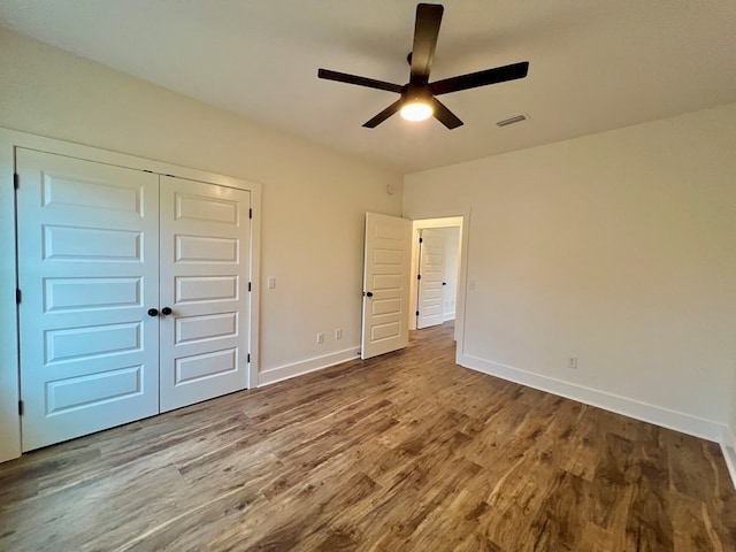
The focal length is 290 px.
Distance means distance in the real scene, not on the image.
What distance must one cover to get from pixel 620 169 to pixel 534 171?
776 millimetres

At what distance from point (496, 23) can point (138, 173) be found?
275cm

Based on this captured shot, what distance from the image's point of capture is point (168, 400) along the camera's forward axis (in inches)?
103

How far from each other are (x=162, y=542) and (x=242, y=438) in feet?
2.78

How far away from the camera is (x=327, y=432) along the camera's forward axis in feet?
7.86

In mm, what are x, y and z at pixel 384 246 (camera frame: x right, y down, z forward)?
(246, -432, 4285)

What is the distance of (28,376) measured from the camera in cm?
202

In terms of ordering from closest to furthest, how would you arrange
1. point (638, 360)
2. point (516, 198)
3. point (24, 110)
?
1. point (24, 110)
2. point (638, 360)
3. point (516, 198)

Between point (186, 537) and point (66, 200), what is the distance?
2.32m

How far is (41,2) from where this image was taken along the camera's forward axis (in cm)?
164

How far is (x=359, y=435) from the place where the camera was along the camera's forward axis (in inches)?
93.5

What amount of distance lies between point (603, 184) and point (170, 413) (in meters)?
4.69

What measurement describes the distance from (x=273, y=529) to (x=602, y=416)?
9.95 ft

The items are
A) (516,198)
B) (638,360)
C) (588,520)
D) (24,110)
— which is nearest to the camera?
(588,520)

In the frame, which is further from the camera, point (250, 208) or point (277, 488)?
point (250, 208)

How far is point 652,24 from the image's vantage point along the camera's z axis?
5.29 feet

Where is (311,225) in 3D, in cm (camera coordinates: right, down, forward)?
(-70, -61, 355)

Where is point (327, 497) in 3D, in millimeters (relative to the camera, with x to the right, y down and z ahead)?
(-246, 1336, 1756)

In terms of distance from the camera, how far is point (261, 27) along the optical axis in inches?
69.3

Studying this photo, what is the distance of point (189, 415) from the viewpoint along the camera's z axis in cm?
259

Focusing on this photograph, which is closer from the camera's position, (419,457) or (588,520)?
(588,520)

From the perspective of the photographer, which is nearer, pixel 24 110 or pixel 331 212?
pixel 24 110

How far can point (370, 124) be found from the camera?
221cm
